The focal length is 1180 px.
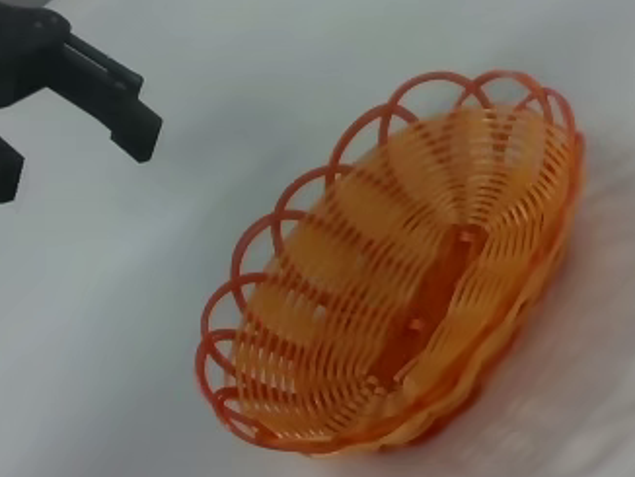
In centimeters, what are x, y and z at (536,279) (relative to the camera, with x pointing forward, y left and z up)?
(47.3, -8.8, -1.6)

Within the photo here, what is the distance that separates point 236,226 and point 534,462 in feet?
0.778

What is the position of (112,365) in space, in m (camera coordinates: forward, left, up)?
(0.619, 0.108, -0.066)

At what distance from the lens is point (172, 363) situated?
1.954 feet

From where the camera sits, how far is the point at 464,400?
48.7 centimetres

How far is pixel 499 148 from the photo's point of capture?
520 millimetres

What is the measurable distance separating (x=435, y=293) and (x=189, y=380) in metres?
0.139

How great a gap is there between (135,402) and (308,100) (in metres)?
0.200

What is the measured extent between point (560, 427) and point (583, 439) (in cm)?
1.1

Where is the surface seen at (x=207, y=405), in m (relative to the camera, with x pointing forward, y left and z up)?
(0.566, 0.053, -0.080)

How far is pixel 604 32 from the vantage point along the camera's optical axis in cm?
58.4

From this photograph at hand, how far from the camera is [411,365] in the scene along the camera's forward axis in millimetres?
491

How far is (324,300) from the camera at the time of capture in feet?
1.733

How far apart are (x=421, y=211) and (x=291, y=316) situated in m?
0.076

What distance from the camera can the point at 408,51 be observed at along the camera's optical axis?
0.651 metres

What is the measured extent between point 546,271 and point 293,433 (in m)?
0.124

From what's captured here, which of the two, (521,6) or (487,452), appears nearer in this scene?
(487,452)

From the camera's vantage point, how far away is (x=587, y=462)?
0.446 meters

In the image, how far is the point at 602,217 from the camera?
513 mm

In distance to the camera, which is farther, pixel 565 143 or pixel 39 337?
pixel 39 337

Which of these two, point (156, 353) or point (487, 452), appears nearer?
point (487, 452)
